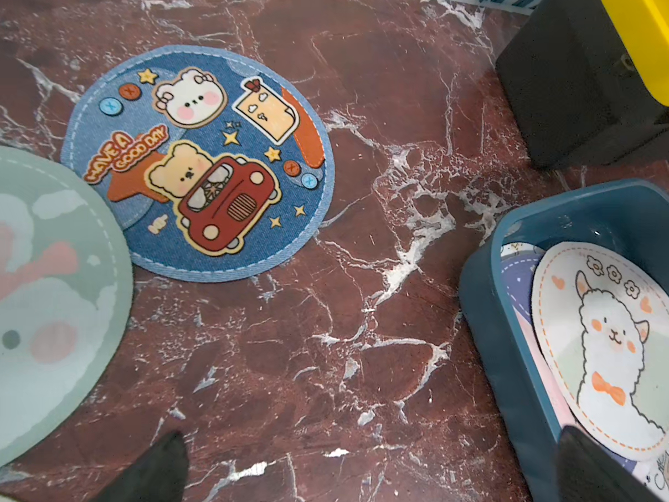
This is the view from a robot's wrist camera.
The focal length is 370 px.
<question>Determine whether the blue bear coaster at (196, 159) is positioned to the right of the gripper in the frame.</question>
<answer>No.</answer>
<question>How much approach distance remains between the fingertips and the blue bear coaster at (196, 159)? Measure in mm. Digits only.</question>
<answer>201</answer>
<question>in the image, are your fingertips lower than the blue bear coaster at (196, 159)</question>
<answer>Yes.</answer>
